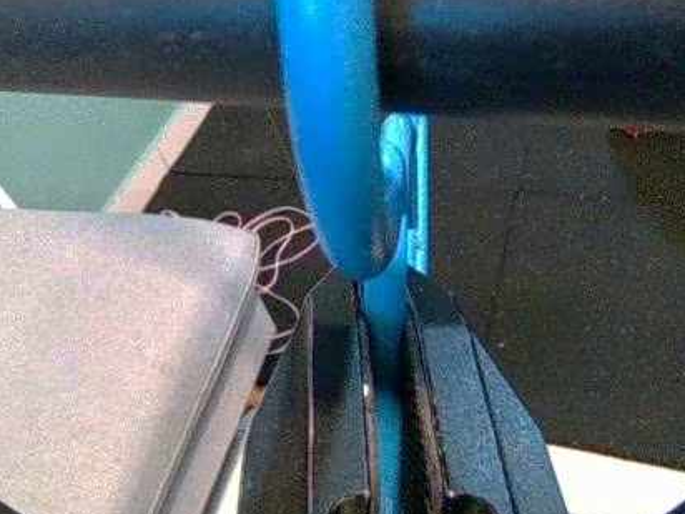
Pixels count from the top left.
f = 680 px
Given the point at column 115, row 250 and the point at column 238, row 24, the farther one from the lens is the point at column 115, row 250.
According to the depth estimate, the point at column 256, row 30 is 2.7 in from the camera.
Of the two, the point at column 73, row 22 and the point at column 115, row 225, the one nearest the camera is the point at column 73, row 22.
